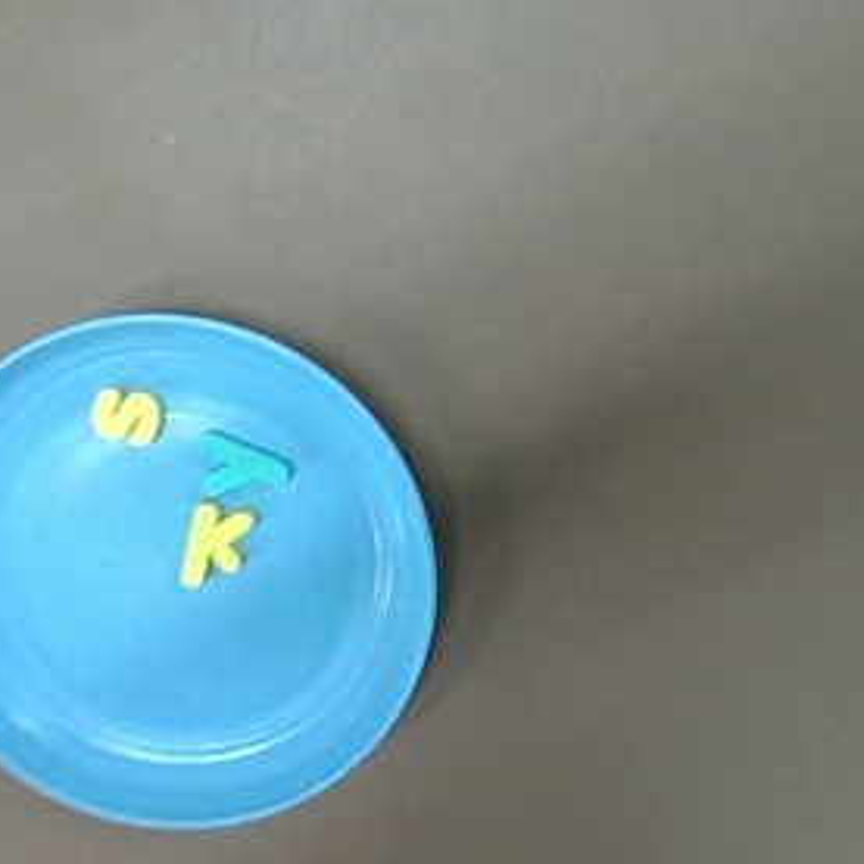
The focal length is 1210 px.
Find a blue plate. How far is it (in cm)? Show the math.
Pixel: (173, 584)
Edges: (168, 316), (168, 825)
Apparent size = 825 - 316 = 509 px
Real size ≈ 19.5 cm
Depth = focal length * real size / apparent size = 1210 * 19.5 / 509 = 46.4 cm
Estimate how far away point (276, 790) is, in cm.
46.1
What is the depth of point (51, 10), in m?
0.415
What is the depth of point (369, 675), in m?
0.451
